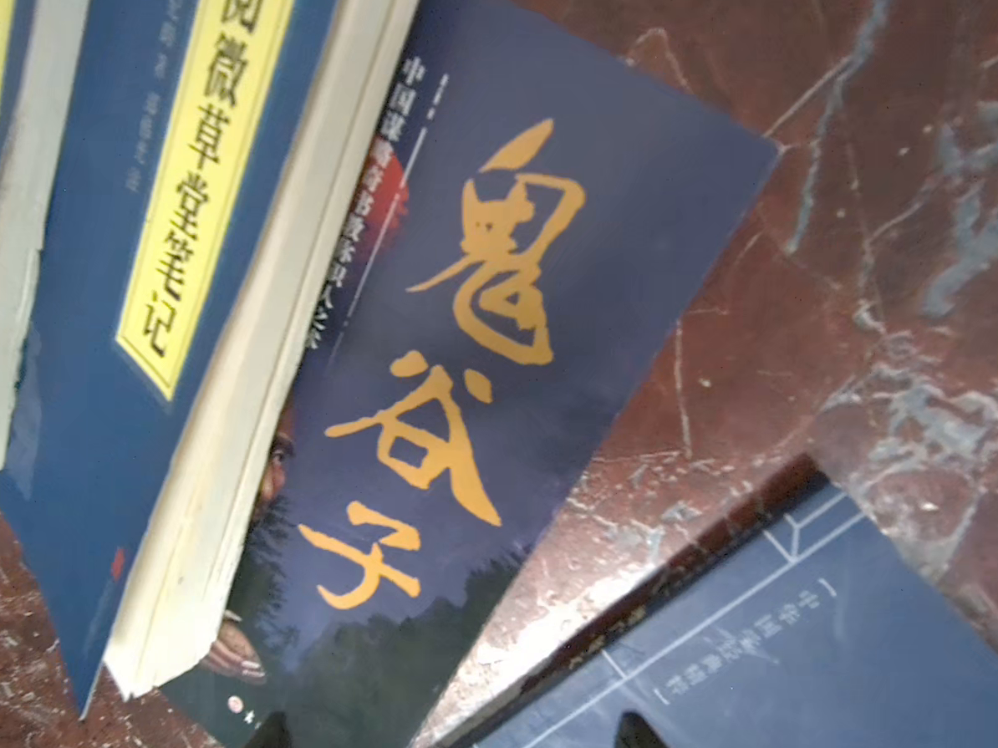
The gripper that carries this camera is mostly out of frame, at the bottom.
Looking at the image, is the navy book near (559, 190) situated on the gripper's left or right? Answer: right
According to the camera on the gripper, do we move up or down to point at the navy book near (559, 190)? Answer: up
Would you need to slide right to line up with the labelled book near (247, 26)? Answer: no
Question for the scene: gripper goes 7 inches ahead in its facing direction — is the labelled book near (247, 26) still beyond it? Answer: no
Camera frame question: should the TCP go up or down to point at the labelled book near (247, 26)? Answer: up
